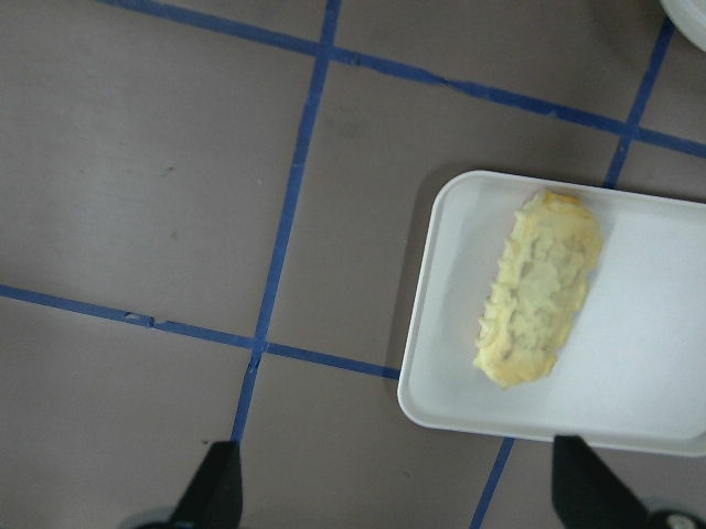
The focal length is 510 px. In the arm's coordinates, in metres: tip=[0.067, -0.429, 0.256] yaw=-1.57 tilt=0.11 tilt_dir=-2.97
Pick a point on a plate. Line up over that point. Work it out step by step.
Plate: at (623, 388)
Where the gripper would land: (363, 265)
Gap right in the image ≈ 0.223 m
Gap up in the image ≈ -0.119 m
Image right, in the arm's axes = (cos(yaw), sin(yaw)) = (cos(-1.57), sin(-1.57)) = (0.001, -1.000)
Image up, in the arm's axes = (-sin(yaw), cos(yaw)) = (1.000, 0.001)
Move = gap right × image right + gap up × image up = 0.223 × (0.001, -1.000) + (-0.119) × (1.000, 0.001) = (-0.119, -0.223) m
Target = tip + move = (0.067, -0.429) + (-0.119, -0.223) = (-0.052, -0.652) m
Distance to move = √((-0.119)² + (-0.223)²) = 0.253 m
Lined up to begin with (within 0.02 m)? 0.253 ≥ 0.02, so no
